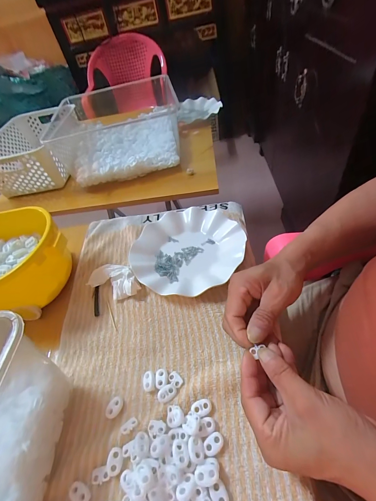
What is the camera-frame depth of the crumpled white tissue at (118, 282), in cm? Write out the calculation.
Opposite edges: (87, 284), (140, 284)
True span across the line of sight ≈ 8.4 cm
Span in the image = 140 - 87 = 53 px
Focal length ≈ 250 px
Depth = focal length * true span / span in the image = 250 * 8.4 / 53 = 39.6 cm
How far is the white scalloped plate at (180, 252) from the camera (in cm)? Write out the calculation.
Opposite edges: (128, 253), (245, 253)
True span across the line of sight ≈ 19.5 cm
Span in the image = 245 - 128 = 117 px
Depth = focal length * true span / span in the image = 250 * 19.5 / 117 = 41.7 cm
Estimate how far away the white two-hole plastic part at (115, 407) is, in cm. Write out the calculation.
Opposite edges: (121, 397), (107, 418)
True span across the line of sight ≈ 2.9 cm
Span in the image = sqrt((121 - 107)^2 + (418 - 397)^2) = 25 px
Depth = focal length * true span / span in the image = 250 * 2.9 / 25 = 29.0 cm
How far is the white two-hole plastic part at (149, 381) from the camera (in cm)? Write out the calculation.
Opposite edges: (148, 371), (149, 392)
True span across the line of sight ≈ 2.6 cm
Span in the image = sqrt((149 - 148)^2 + (392 - 371)^2) = 21 px
Depth = focal length * true span / span in the image = 250 * 2.6 / 21 = 31.0 cm
